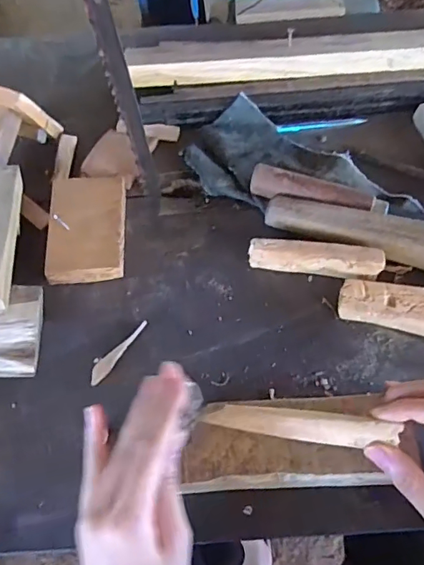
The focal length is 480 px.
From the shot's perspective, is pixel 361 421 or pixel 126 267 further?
pixel 126 267

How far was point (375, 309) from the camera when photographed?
39.5 centimetres

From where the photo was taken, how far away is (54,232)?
0.45m

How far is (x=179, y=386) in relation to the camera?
299 millimetres

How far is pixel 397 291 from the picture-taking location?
401 mm

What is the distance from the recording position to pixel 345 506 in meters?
0.33

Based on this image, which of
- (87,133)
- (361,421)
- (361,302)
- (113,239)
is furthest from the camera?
(87,133)

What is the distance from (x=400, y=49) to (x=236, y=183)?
0.26 metres

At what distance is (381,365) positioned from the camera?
386 mm

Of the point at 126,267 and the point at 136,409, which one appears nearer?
the point at 136,409

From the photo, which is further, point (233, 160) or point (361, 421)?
point (233, 160)

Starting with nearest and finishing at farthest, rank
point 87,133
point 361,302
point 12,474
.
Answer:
point 12,474 → point 361,302 → point 87,133

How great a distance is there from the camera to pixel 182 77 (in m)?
0.56

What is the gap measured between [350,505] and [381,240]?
8.64 inches

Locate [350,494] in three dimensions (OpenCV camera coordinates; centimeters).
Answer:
(9.7, 14.8, 33.5)

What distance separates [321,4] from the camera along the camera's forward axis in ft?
2.22

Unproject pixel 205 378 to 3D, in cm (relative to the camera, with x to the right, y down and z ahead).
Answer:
(-0.5, 7.7, 38.8)

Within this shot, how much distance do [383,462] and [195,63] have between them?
45.7 centimetres

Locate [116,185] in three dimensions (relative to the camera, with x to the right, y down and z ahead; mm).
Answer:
(-96, -98, 495)

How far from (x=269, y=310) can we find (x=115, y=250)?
150mm

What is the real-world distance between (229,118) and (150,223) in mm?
163

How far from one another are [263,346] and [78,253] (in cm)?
18.5

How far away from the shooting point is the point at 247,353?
401 mm
